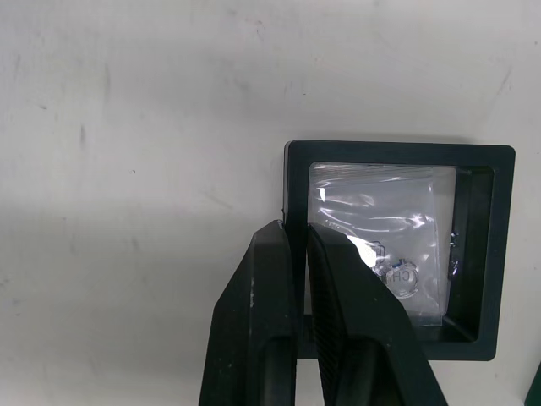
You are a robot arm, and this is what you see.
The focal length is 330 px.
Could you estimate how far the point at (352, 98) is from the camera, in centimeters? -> 10.8
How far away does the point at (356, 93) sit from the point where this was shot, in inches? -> 4.2
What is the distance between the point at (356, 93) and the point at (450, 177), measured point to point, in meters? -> 0.042
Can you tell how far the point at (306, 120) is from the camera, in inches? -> 4.3
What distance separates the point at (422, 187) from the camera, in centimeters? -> 10.7
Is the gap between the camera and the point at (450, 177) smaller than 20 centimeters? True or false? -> True.
